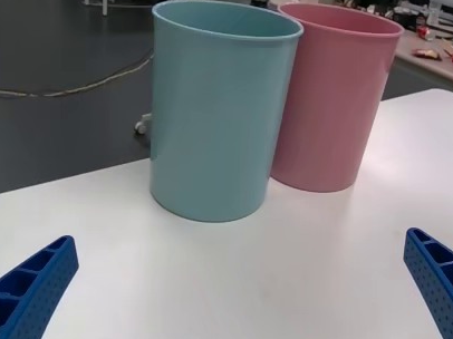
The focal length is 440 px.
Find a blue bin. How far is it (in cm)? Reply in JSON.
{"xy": [219, 90], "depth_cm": 43.2}
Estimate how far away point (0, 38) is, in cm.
391.4
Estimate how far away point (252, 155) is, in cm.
48.5
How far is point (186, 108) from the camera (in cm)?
44.8
